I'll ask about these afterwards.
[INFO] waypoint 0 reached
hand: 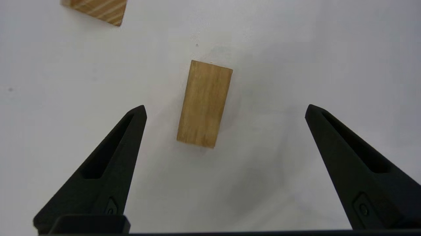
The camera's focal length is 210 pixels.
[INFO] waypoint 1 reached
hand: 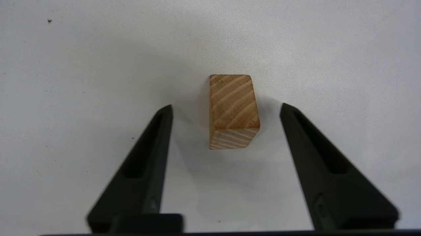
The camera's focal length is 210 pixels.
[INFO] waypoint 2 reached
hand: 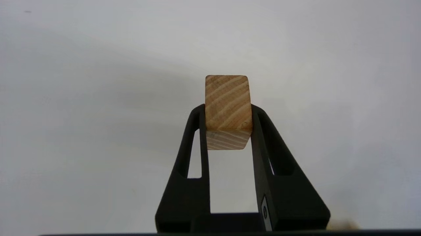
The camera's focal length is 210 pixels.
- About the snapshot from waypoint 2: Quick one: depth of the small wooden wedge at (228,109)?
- 4.7 inches
